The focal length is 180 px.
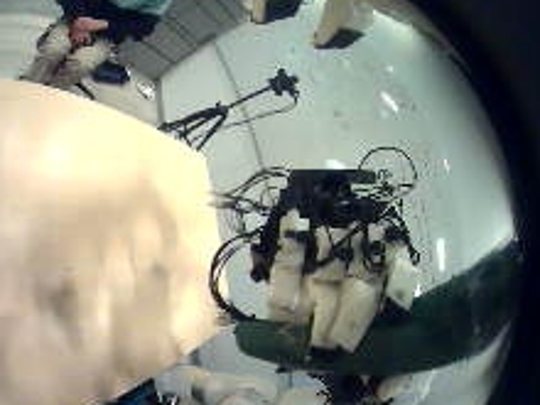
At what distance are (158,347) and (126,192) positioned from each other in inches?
16.59

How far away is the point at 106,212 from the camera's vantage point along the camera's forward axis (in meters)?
0.295

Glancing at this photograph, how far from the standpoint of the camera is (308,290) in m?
0.119

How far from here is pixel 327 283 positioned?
0.356 ft

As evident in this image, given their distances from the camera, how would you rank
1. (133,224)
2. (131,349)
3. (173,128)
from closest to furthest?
1. (131,349)
2. (133,224)
3. (173,128)

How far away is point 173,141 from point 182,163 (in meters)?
0.097

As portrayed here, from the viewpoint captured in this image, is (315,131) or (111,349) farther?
(315,131)

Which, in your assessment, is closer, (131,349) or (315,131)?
(131,349)

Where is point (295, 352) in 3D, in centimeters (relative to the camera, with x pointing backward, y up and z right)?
(-11.0, -10.2, 2.9)

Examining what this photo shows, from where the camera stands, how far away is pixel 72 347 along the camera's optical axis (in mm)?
116

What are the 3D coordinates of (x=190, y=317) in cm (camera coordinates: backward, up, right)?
(-45.5, -35.6, -22.2)

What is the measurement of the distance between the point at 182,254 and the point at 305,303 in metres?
0.500

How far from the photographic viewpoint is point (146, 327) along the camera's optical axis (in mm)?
291

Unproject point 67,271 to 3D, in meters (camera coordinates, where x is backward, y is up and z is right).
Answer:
(-0.169, -0.104, -0.342)

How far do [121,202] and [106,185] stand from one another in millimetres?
56

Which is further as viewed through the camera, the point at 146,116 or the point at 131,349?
the point at 146,116

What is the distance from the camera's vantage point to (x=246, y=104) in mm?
1402

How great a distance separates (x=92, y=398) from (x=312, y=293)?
1.452ft

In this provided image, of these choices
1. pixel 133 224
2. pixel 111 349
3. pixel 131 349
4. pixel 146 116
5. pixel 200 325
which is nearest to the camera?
pixel 111 349

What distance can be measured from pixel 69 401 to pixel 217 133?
1.678 metres

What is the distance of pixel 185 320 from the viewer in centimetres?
43.0

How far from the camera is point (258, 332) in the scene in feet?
0.456

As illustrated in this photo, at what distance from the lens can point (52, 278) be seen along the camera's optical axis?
13.7cm
